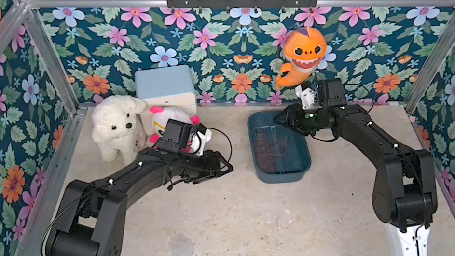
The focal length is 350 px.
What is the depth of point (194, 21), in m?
1.028
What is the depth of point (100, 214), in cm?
51.1
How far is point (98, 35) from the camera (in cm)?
105.8
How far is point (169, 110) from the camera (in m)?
0.971
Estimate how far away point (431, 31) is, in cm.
105.2
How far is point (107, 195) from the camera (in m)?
0.521
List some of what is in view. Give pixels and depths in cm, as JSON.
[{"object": "black hook rail", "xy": [257, 2], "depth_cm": 93.9}]
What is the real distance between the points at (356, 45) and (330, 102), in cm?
33.7
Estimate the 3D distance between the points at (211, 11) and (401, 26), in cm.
55.8
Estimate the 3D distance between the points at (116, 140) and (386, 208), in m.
0.705
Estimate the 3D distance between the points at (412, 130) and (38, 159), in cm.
120.2
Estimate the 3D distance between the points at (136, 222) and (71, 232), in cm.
44.8
